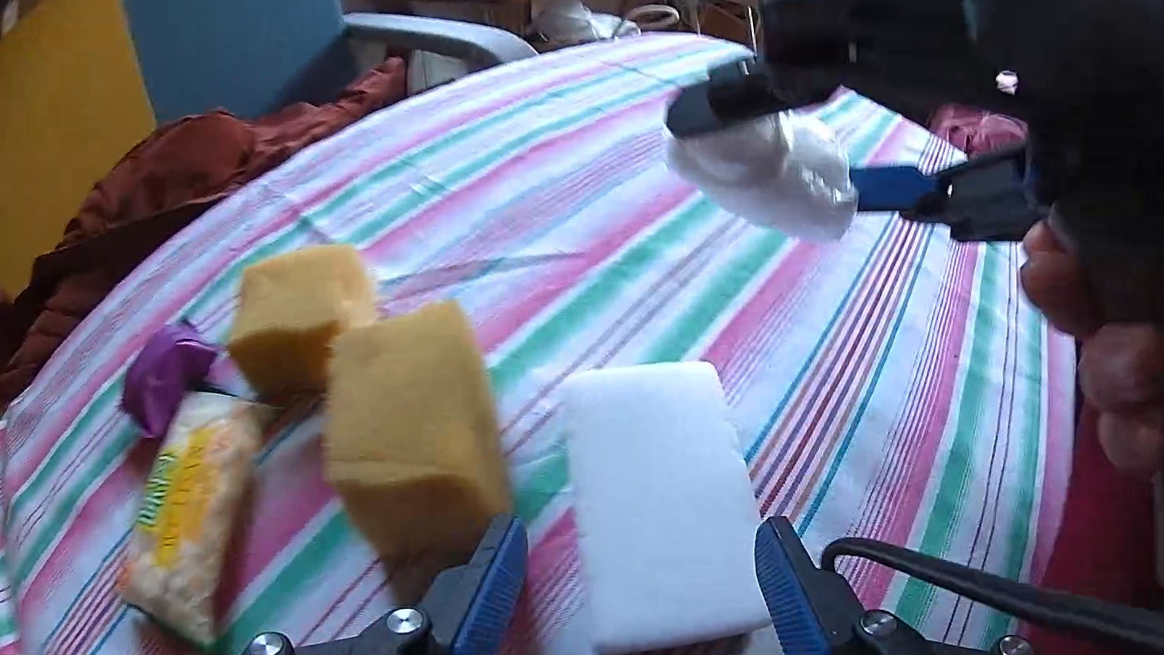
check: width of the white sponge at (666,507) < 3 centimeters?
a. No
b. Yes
a. No
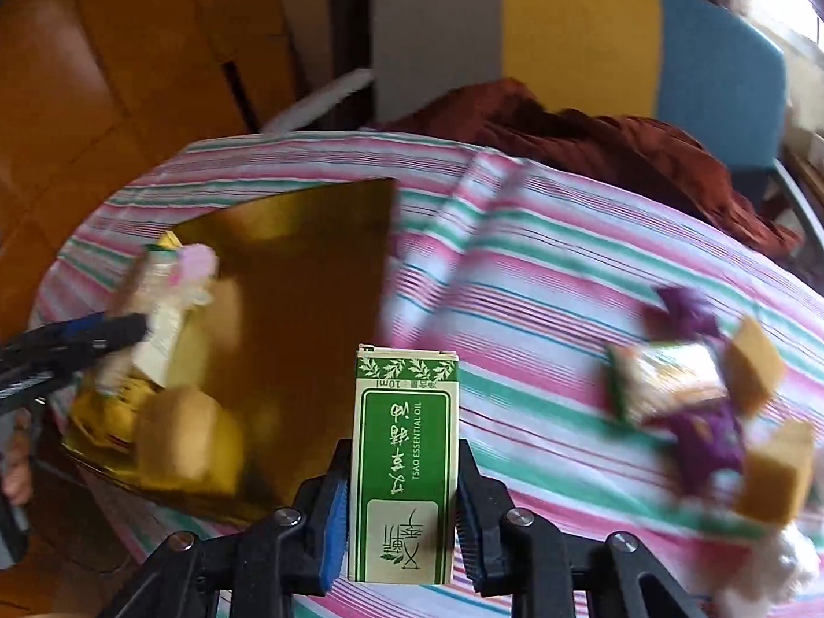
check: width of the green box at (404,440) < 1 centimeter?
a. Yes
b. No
b. No
